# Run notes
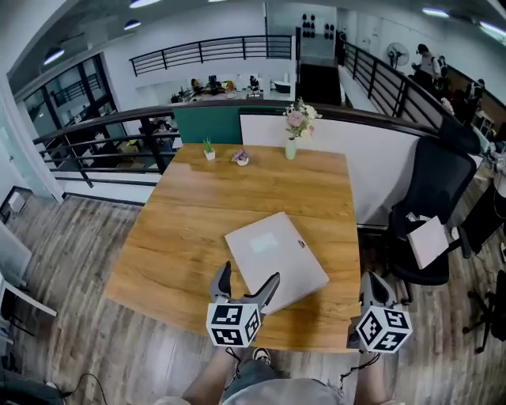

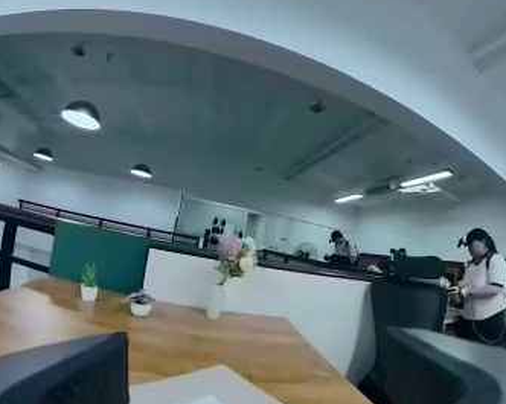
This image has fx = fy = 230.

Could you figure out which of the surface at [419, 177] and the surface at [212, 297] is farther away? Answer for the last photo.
The surface at [419, 177]

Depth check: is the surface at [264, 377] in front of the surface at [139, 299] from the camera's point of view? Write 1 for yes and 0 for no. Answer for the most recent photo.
1

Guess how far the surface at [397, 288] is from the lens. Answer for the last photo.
996 mm

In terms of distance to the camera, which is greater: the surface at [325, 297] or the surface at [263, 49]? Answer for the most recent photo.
The surface at [263, 49]

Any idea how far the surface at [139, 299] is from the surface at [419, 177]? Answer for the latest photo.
4894 mm

